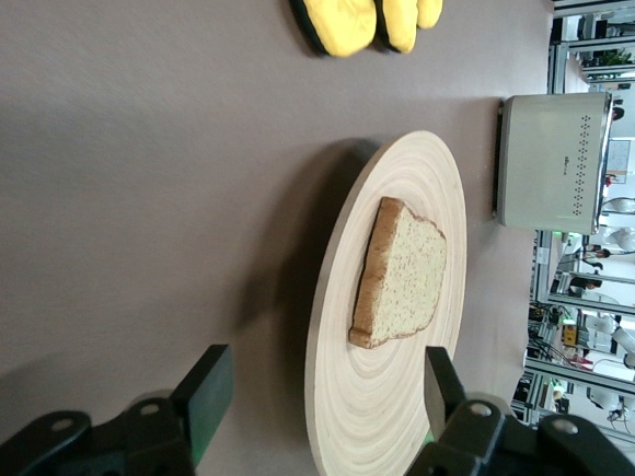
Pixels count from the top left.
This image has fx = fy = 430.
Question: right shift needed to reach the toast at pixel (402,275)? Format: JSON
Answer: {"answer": true}

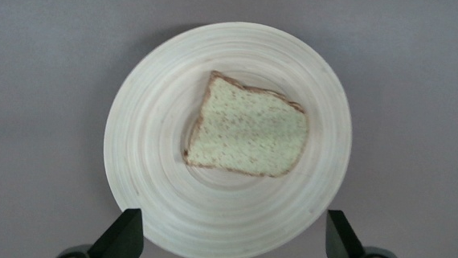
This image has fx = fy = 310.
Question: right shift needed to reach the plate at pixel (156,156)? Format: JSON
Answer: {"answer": false}

